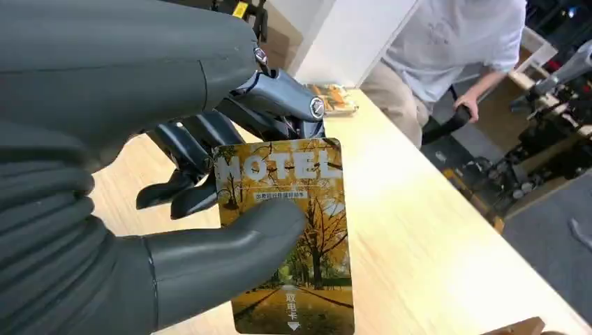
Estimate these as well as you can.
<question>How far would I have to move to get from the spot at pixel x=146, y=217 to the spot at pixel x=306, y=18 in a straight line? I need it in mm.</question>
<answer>361 mm.</answer>
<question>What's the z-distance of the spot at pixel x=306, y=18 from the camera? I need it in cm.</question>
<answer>45.0 cm.</answer>
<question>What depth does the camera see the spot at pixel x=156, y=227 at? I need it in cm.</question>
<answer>24.5 cm.</answer>
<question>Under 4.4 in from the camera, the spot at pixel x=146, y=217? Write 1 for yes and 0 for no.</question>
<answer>0</answer>
